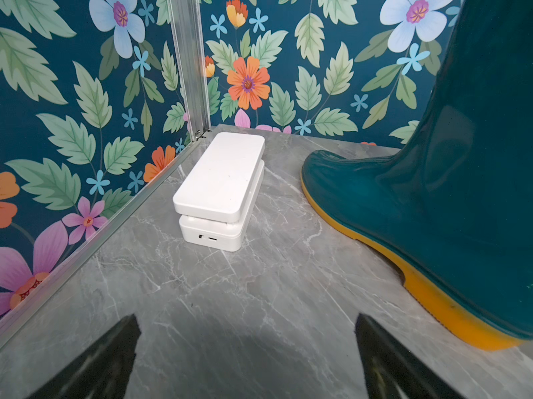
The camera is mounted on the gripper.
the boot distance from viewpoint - 6.0 inches
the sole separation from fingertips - 6.9 inches
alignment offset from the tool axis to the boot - Right 5.8 inches, then up 0.5 inches
